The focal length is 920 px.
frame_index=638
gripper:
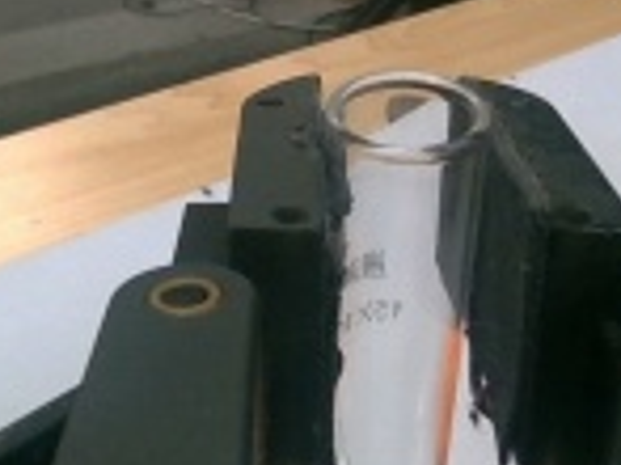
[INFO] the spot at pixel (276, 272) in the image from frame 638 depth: 0.08 metres
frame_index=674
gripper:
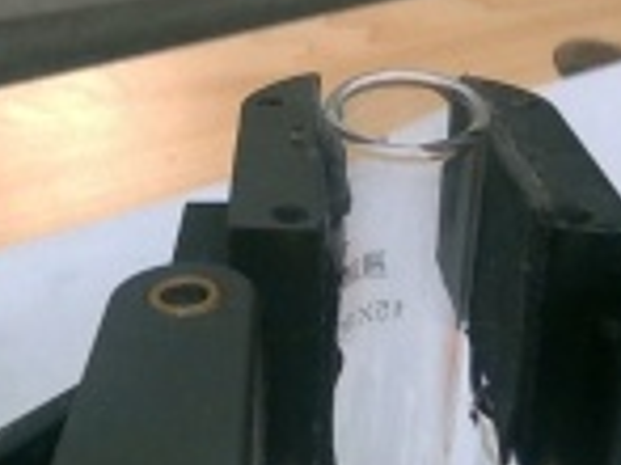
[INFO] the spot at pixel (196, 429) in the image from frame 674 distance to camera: 0.06 metres
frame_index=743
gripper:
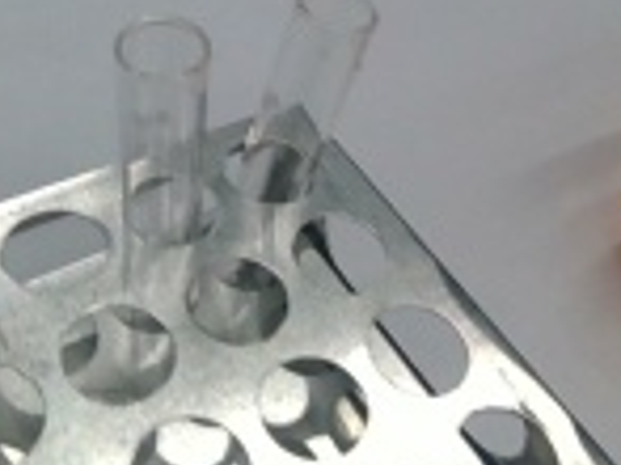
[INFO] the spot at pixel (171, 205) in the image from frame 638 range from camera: 0.39 metres
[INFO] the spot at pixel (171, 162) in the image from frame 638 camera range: 0.45 metres
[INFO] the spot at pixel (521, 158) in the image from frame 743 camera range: 0.31 metres
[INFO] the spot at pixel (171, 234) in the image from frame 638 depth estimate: 0.37 metres
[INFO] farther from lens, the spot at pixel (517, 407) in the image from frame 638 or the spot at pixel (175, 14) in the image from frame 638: The spot at pixel (175, 14) in the image from frame 638
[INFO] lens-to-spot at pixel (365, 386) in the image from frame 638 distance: 0.10 metres
